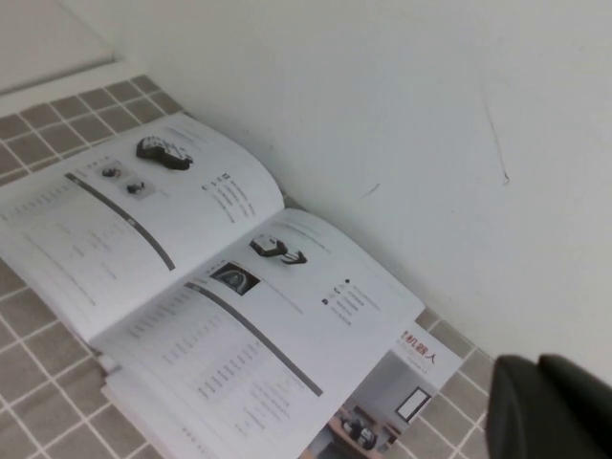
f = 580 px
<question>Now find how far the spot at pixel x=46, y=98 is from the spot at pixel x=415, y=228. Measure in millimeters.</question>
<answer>484</answer>
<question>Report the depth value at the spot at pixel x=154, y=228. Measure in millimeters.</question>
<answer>603</answer>
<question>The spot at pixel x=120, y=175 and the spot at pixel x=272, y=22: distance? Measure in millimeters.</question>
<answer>237</answer>
